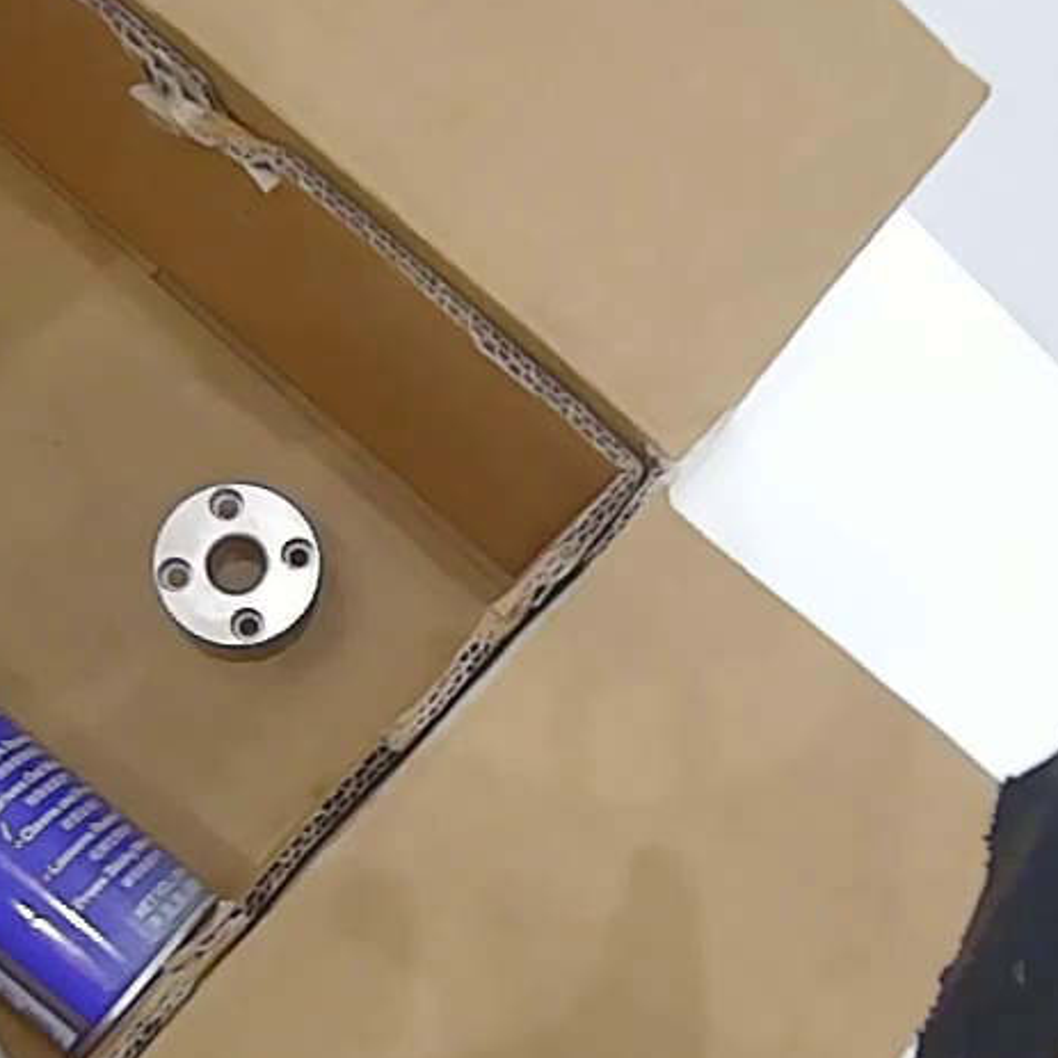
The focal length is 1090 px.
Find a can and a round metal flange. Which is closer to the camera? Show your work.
Can: at (81, 894), depth ≈ 32.4 cm
Round metal flange: at (234, 558), depth ≈ 38.7 cm
Depths: 32.4 < 38.7
Closer to the camera: can
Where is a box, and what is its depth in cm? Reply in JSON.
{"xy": [81, 39], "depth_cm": 27.5}
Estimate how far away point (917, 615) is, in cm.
43.4
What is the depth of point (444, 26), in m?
0.25
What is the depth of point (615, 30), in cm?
25.2
